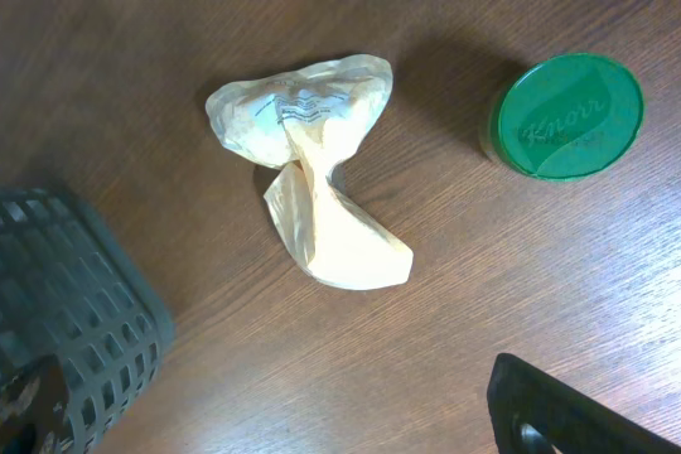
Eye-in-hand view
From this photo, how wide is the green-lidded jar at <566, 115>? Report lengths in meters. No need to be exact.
0.07m

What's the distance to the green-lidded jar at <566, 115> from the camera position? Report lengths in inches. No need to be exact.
8in

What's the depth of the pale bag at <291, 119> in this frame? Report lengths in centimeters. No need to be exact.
27cm

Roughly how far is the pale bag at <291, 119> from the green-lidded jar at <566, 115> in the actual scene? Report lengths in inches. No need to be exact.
6in

